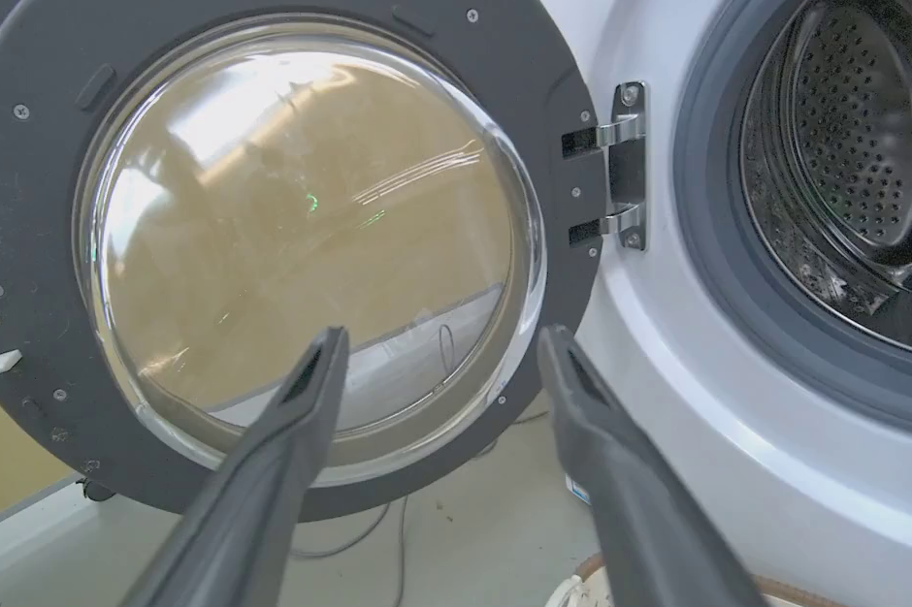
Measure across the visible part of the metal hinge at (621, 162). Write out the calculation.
Real size ≈ 13.7 cm
Edge pixels: (621, 84), (621, 245)
Size in pixels = 245 − 84 = 161 px
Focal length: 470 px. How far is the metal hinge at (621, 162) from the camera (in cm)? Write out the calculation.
Depth = focal length × real size ÷ size in pixels = 470 × 13.7 ÷ 161 = 40.0 cm
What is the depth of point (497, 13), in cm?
31.0
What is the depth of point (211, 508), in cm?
6.8
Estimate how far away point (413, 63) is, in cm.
29.9
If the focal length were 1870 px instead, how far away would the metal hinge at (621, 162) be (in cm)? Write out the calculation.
Depth = focal length × real size ÷ size in pixels = 1870 × 13.7 ÷ 161 = 159.1 cm
